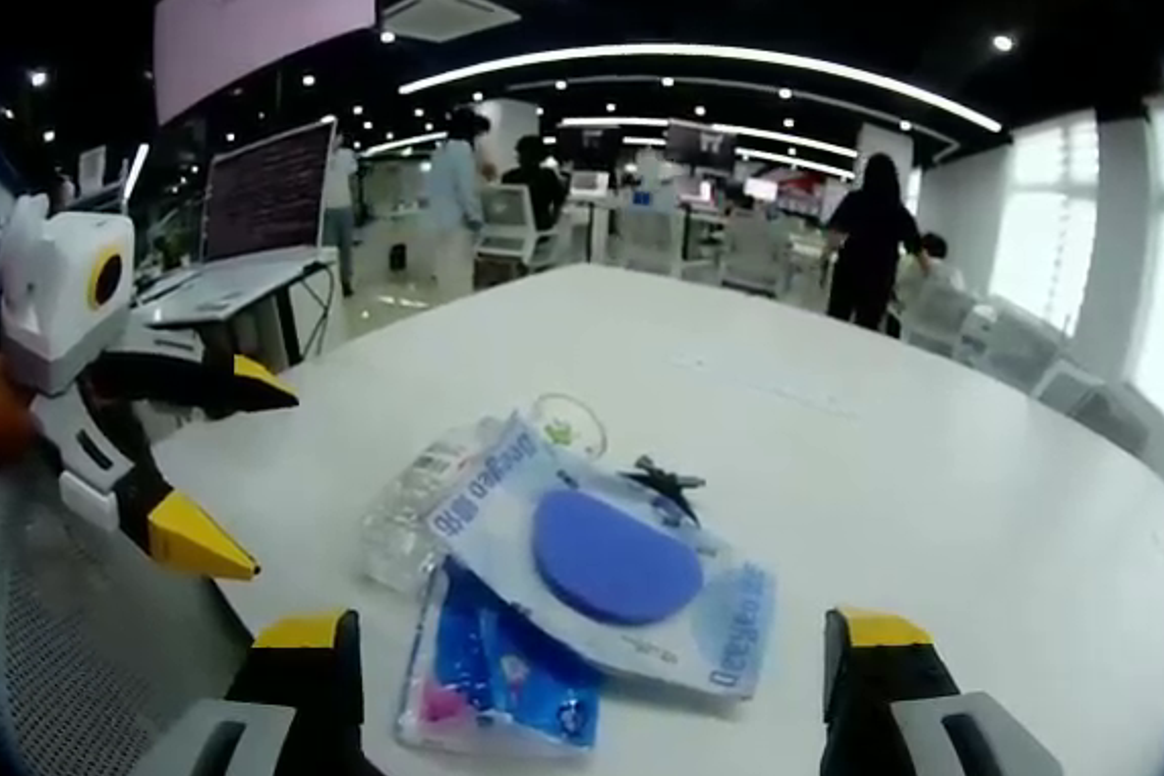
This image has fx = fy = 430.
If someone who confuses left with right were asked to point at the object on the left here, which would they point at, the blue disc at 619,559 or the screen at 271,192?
The blue disc
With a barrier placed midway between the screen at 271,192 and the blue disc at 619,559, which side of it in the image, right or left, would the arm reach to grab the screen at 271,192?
Left
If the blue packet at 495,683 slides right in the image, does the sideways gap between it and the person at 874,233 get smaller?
Yes
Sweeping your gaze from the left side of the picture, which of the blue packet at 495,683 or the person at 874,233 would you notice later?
The person
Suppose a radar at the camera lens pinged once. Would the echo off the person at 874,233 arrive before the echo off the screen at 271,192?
No
